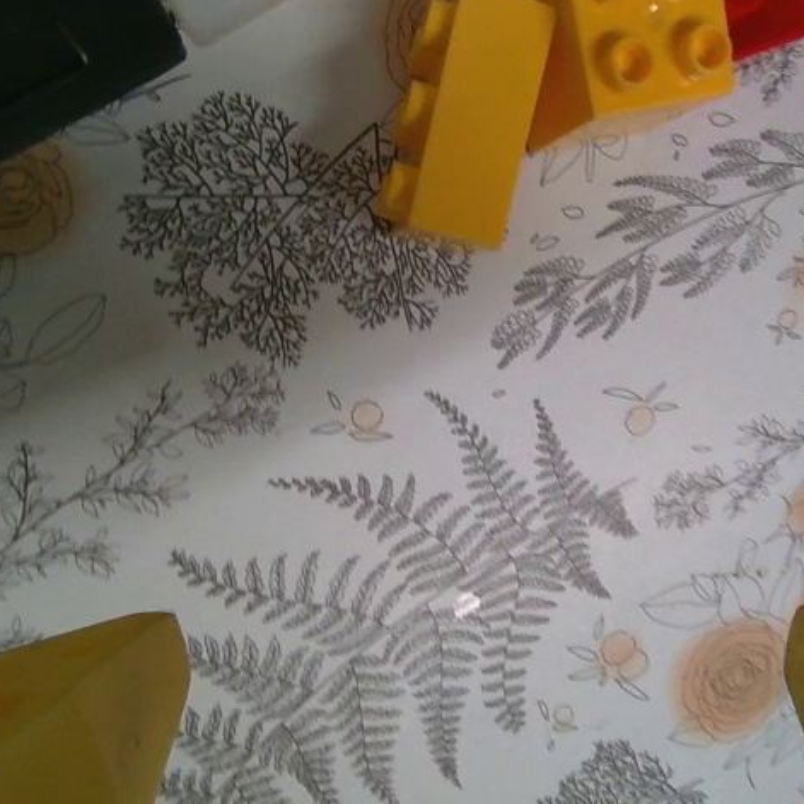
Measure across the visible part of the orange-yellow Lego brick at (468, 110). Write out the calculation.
Actual span: about 2.4 cm
Edges: (407, 96), (529, 124)
Apparent span = sqrt((529 - 407)^2 + (124 - 96)^2) = 125 px
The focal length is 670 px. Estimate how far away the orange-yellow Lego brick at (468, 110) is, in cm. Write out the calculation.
Distance = focal length * actual span / apparent span = 670 * 2.4 / 125 = 12.9 cm
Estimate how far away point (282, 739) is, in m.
0.171
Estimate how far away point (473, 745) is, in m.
0.185
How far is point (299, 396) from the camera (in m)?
0.158
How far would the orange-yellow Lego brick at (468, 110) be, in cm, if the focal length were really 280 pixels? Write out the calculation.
Distance = focal length * actual span / apparent span = 280 * 2.4 / 125 = 5.4 cm
